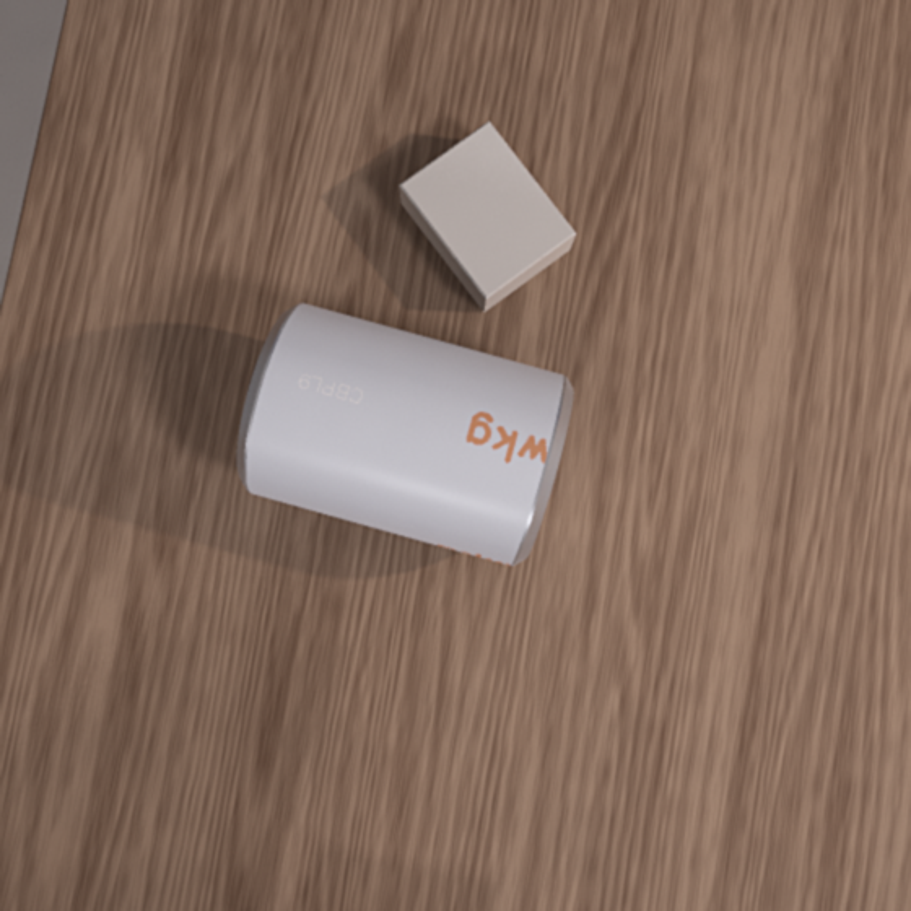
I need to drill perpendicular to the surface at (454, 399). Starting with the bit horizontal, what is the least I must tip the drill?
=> approximately 71 degrees
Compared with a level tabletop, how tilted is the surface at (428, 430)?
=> approximately 1 degree
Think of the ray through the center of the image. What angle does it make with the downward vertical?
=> approximately 6 degrees
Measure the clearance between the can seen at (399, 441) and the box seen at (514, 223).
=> approximately 3 cm
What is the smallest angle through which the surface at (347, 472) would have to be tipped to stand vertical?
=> approximately 54 degrees
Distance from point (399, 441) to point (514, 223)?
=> approximately 11 cm
